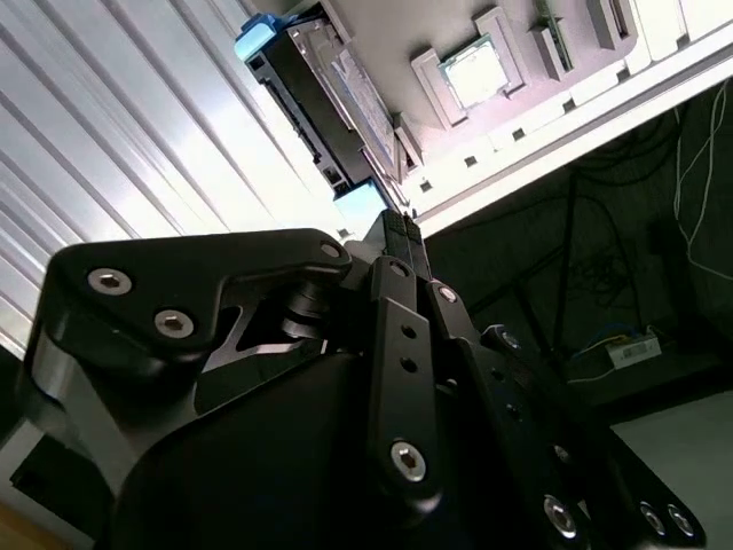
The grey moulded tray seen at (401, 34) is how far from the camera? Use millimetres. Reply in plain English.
About 304 mm.
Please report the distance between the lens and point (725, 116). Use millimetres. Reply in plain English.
It's about 1122 mm away.
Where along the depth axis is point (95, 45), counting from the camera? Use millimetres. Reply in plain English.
Around 319 mm.
